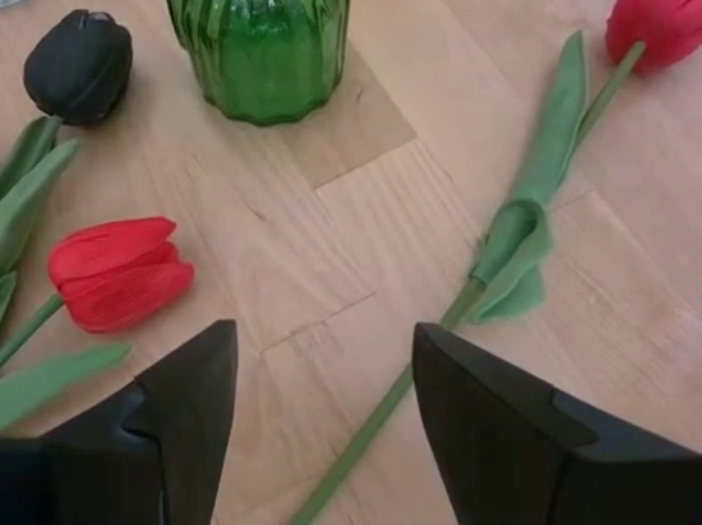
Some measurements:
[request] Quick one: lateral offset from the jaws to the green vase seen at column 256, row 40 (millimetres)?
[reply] left by 19
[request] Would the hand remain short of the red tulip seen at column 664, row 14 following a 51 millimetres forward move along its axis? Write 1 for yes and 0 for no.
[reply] 1
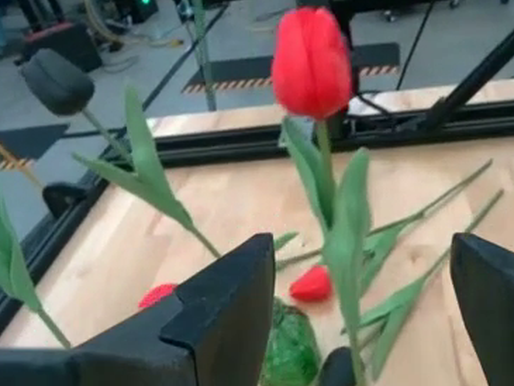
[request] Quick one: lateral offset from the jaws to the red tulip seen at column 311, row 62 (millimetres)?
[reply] left by 15
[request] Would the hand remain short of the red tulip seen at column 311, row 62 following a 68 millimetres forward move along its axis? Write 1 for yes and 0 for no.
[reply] 1
